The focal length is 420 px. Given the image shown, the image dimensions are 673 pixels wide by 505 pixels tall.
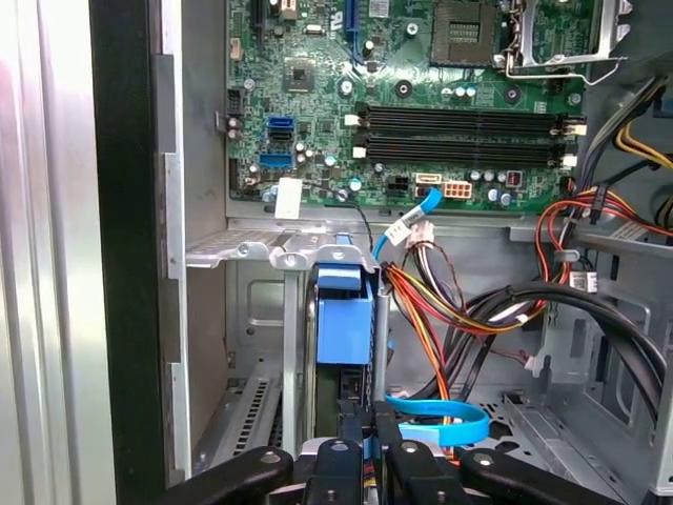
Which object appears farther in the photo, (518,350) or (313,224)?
(518,350)

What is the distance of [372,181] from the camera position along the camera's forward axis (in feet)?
0.96

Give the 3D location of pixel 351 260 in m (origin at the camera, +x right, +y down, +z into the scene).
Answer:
(0.006, 0.001, 0.157)

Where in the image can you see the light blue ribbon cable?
(469, 427)

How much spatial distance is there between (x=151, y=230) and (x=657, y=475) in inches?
8.73

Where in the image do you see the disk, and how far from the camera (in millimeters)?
(344, 317), 163 millimeters

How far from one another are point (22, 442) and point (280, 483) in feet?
1.17

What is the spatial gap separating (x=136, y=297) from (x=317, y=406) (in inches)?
3.29

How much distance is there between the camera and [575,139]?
0.29 meters

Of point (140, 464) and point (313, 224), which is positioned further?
point (313, 224)

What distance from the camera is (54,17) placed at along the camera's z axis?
28.9cm

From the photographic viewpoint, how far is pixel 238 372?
1.071ft

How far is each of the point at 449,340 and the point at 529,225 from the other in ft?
0.35

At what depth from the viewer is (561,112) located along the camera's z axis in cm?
28.5

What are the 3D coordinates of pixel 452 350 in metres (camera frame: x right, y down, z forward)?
(0.074, 0.059, 0.266)

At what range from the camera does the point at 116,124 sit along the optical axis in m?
0.14

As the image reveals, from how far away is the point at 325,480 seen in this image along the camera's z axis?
0.09m

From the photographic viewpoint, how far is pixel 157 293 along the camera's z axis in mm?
145

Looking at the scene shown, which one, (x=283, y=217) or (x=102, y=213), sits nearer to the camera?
(x=102, y=213)
